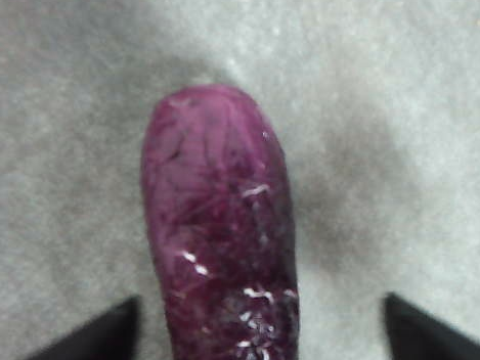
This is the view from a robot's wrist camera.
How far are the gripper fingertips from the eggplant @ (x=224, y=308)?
about 25 mm
